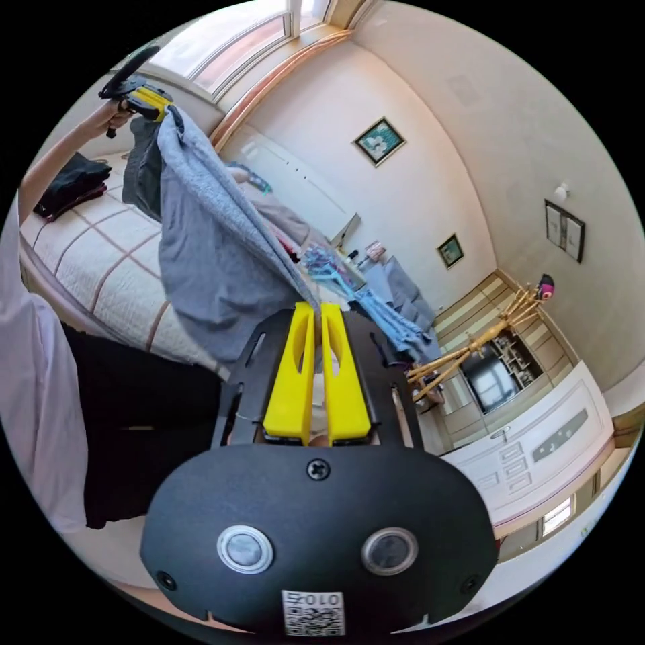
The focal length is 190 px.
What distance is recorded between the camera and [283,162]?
1.652 meters

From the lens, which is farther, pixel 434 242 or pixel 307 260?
pixel 434 242

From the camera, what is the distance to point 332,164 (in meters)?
1.735

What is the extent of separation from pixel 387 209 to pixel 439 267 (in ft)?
4.641

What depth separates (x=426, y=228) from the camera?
2.318m

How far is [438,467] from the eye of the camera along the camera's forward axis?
4.3cm

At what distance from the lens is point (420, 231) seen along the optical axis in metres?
2.355

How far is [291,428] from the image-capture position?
60mm

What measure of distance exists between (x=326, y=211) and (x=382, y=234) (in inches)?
33.50

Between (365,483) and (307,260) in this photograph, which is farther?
(307,260)

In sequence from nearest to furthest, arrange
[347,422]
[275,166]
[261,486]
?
[261,486], [347,422], [275,166]

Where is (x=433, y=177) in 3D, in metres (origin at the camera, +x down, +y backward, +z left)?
(-2.048, -1.781, -1.480)

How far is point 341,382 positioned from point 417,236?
307.2 cm

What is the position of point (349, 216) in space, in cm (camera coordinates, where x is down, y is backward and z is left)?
(-149.2, -219.7, -35.0)

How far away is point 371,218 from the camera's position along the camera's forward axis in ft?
7.354

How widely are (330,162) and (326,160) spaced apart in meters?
0.052

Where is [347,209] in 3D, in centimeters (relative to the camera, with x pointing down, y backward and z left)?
(-155.4, -214.8, -31.1)

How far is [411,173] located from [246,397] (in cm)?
292.2

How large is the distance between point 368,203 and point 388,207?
0.277 meters

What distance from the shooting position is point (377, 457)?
47 mm

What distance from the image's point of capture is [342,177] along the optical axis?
1858 millimetres

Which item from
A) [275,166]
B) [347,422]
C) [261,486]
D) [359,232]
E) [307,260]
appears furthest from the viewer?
[359,232]

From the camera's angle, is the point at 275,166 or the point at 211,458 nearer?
the point at 211,458
